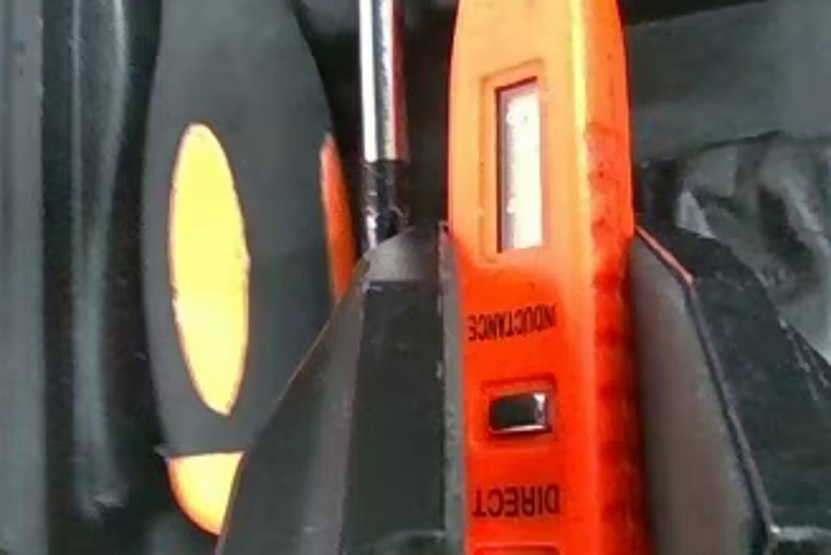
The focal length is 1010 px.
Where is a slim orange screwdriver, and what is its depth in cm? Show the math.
Position in the image: (528, 95)
Edge pixels: (451, 142), (628, 135)
Span in the image = √((628 − 451)² + (142 − 135)²) = 177 px
True span ≈ 1.8 cm
Depth = focal length × true span / span in the image = 1010 × 1.8 / 177 = 10.3 cm
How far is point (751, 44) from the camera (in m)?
0.110
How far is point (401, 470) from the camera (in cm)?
6.5
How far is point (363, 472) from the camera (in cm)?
6.5
